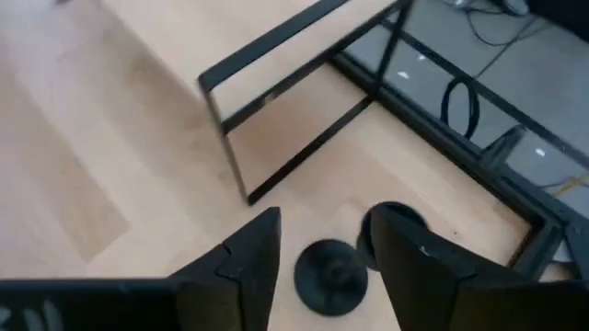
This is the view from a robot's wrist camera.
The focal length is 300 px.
You point straight at the holder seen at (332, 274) after moving 1 inch right and 5 inches down.
Only counting the approach direction, the holder is forward of the fingertip plane by 5 inches.
